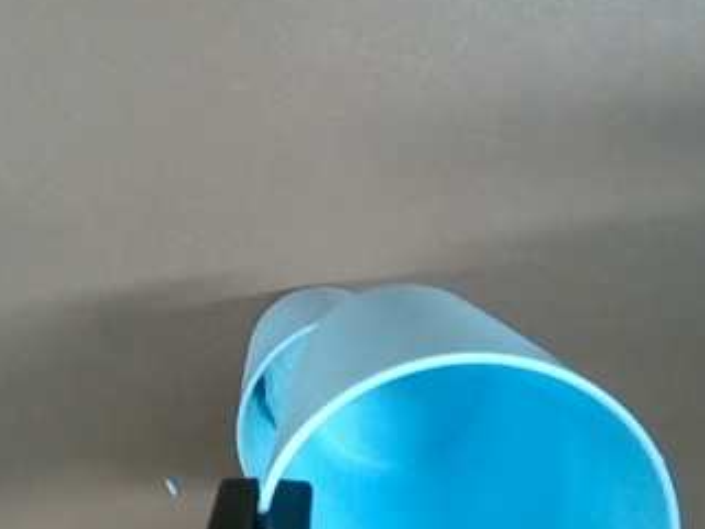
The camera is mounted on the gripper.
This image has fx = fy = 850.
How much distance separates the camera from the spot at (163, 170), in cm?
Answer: 32.2 centimetres
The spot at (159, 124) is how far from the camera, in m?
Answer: 0.318 metres
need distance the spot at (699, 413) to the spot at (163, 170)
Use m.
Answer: 0.258 metres
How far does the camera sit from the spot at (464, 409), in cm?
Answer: 26.0 centimetres
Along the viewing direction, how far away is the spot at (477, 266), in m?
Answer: 0.354 metres
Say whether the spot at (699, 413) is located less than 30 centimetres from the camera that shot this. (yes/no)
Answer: no
